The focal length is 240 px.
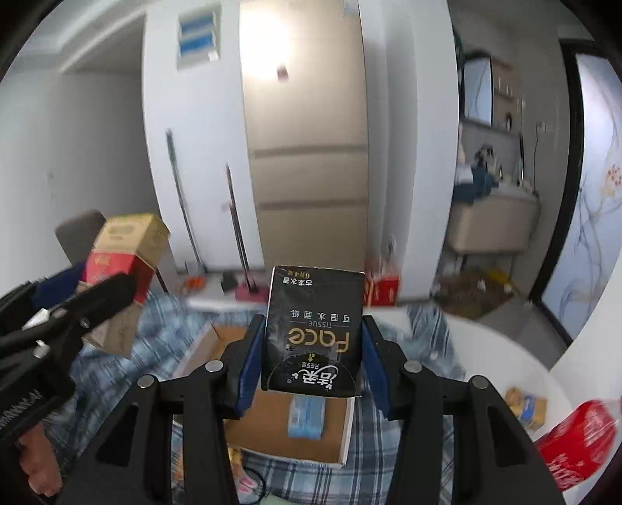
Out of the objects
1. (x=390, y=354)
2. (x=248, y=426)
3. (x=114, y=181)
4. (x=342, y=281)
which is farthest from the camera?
(x=114, y=181)

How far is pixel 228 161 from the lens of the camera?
1.42 m

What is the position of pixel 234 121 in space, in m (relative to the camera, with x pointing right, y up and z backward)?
(-0.484, 0.879, -1.285)

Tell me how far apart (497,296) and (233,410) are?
6.711ft

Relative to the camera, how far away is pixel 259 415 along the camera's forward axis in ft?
0.88

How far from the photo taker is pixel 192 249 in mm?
1768

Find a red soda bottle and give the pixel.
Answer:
[575,447]

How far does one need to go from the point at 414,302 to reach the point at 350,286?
1.53m

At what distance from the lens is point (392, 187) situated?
141.5cm

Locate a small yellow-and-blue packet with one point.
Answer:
(527,404)

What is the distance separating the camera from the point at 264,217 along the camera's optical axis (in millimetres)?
1101

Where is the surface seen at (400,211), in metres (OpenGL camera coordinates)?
(0.527, 0.276, -1.302)

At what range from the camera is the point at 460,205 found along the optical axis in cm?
113.7

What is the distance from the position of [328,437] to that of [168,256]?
2443 mm

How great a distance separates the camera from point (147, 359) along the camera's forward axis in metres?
0.31

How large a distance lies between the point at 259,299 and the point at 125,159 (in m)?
2.73

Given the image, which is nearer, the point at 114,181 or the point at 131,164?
the point at 114,181

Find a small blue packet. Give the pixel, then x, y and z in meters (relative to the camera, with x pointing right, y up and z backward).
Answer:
[306, 416], at (-0.005, -0.193, -0.248)

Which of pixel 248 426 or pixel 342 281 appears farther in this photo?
pixel 248 426

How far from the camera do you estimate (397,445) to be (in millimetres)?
217
